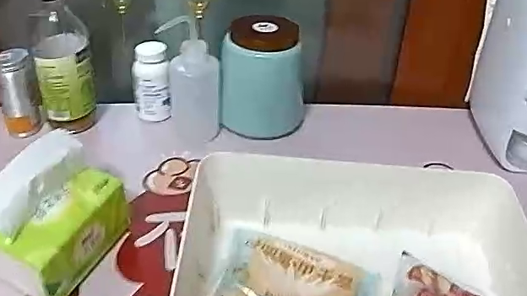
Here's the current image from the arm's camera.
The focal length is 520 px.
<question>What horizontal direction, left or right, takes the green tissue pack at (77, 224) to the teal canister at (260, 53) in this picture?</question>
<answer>right</answer>
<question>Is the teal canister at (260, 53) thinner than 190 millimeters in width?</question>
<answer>yes</answer>
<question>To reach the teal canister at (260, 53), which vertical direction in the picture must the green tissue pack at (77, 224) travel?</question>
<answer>up</answer>
